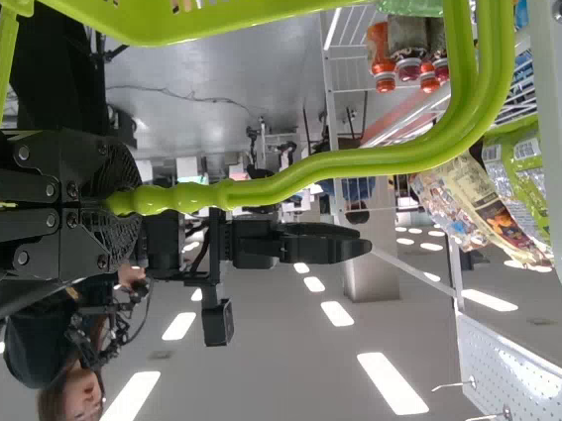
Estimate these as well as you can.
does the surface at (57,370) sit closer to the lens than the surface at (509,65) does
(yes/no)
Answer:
No.
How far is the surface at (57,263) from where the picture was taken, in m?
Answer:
0.15
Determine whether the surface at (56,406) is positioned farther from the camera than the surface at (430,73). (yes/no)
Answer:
Yes.
